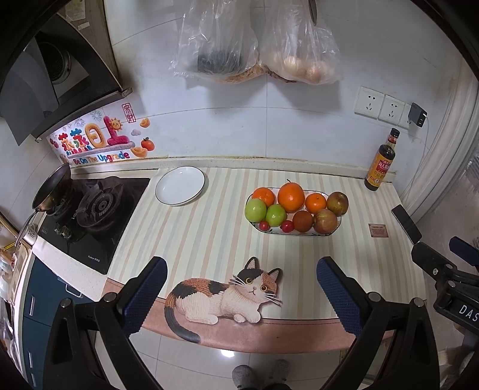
**Does the empty white plate near x=180, y=185 fit in 30 centimetres of space side to side? Yes or no?**
Yes.

**Hey, which is nearer the camera, the oval fruit dish near x=296, y=232 or the empty white plate near x=180, y=185?**
The oval fruit dish.

**The gas stove near x=89, y=213 and the cat-shaped mat near x=224, y=295: which one is nearer to the camera?**
The cat-shaped mat.

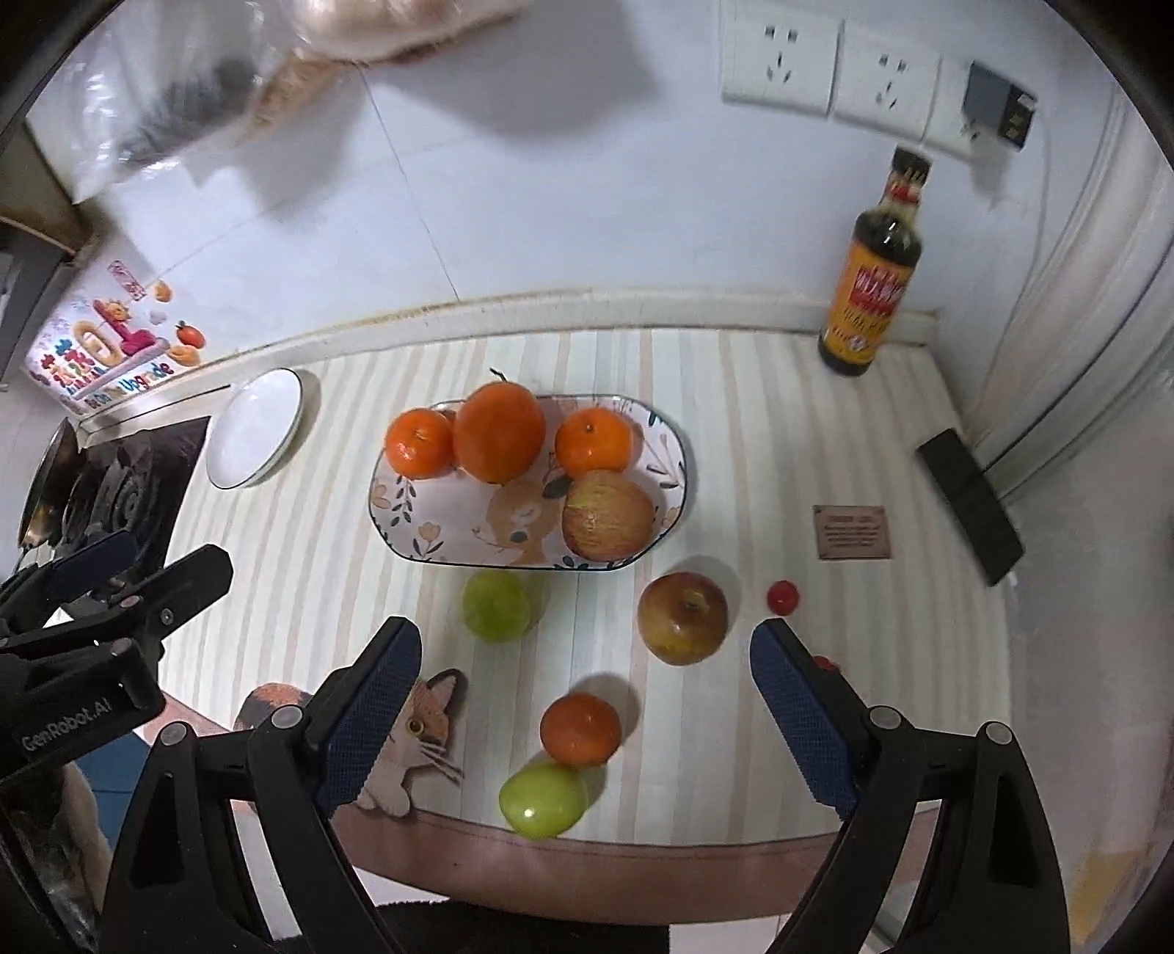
**Does the green apple near x=497, y=606 fit in 8.3 centimetres of space side to side? Yes or no?**
Yes.

**Hey, which is nearer the camera, the empty white plate near x=254, y=437 or the red apple near x=682, y=618?**
The red apple.

